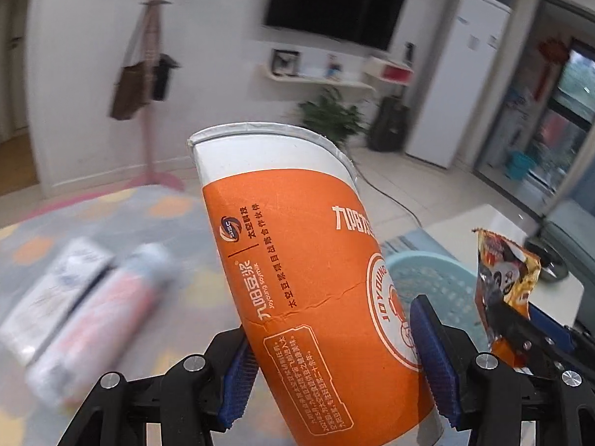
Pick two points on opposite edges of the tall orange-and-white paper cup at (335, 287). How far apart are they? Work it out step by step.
Physical span ≈ 5.2 cm
Edges: (240, 320), (387, 270)
Span in the image = √((387 − 240)² + (320 − 270)²) = 155 px
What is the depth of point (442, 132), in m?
2.53
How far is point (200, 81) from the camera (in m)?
1.42
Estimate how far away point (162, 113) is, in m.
1.38
